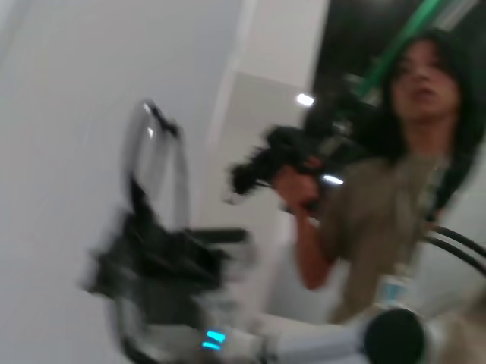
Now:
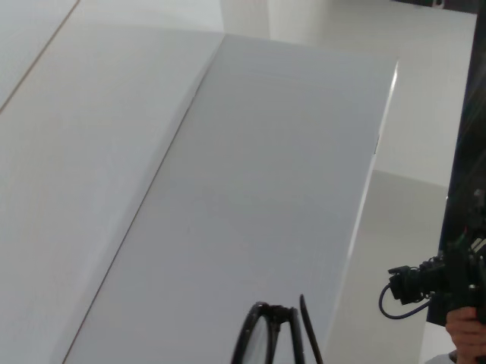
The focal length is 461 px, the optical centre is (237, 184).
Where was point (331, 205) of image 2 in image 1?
[185, 106]
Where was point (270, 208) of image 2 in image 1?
[119, 110]
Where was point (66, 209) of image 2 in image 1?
out of view
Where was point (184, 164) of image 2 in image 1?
[12, 60]
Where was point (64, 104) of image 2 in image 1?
out of view
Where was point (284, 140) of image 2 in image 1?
[131, 33]
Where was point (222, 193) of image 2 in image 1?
[62, 94]
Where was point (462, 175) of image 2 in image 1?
[317, 76]
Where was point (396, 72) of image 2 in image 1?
out of view
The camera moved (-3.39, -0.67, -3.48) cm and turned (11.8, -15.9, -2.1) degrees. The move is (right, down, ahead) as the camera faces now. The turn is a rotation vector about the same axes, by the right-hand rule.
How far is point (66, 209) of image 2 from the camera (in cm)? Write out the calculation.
In image 1: out of view, so can't triangulate
Depth ≈ 67.7 cm
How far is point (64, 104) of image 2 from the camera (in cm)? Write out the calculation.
In image 1: out of view, so can't triangulate
Depth ≈ 62.2 cm
